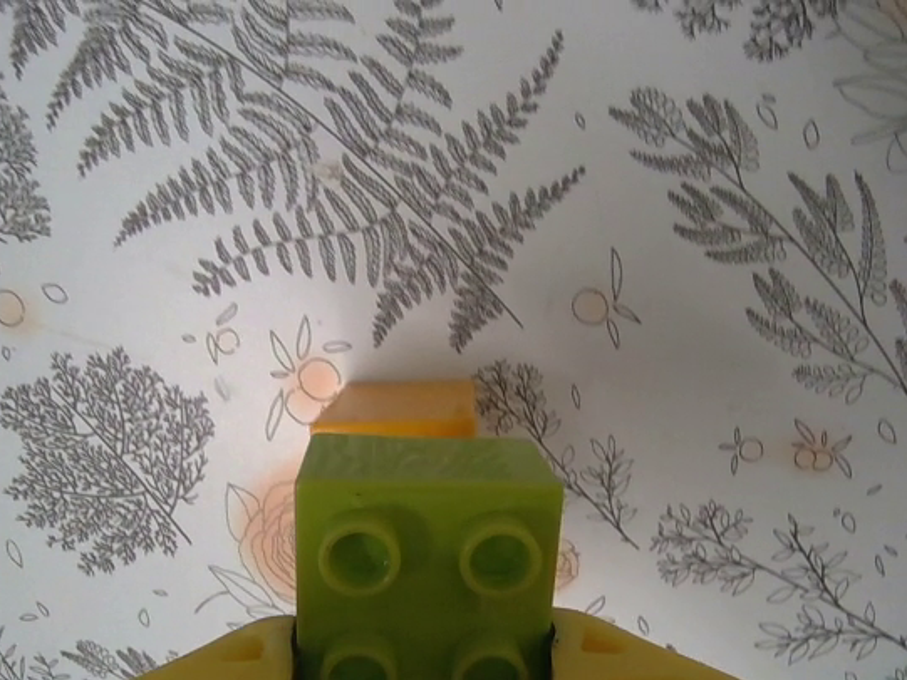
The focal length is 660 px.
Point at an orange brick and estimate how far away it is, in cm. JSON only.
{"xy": [391, 407], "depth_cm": 13.7}
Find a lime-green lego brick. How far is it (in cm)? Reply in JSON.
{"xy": [426, 587], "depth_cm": 8.0}
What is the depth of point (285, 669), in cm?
7.5
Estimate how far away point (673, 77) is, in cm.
13.9
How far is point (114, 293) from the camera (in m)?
0.16
